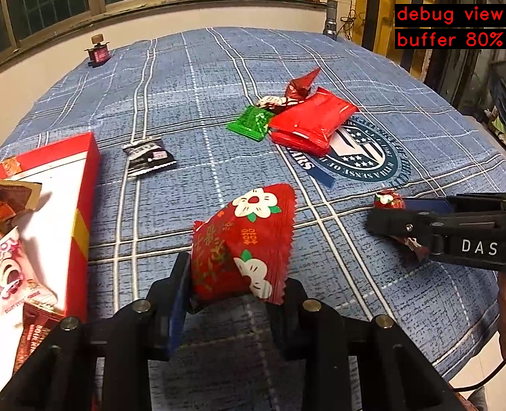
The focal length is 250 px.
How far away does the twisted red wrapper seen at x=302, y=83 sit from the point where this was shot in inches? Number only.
10.1
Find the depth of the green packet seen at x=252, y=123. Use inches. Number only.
10.5
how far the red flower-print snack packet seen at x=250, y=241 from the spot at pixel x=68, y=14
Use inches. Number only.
71.8
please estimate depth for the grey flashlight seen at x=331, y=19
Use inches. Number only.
22.4
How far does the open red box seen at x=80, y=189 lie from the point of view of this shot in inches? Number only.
6.0
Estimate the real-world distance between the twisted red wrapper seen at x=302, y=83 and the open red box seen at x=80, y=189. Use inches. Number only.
9.9
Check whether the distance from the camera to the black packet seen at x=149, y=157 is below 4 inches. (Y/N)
N
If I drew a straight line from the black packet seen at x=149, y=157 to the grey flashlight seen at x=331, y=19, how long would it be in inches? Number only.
28.3
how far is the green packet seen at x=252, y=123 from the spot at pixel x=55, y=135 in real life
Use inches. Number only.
10.8
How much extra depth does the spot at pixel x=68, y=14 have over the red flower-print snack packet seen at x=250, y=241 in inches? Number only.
30.3
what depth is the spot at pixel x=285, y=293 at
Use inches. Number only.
3.4
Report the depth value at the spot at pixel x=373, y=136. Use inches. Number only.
11.1
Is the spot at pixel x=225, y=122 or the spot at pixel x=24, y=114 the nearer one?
spot at pixel x=225, y=122
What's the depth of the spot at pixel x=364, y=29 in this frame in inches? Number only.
48.1
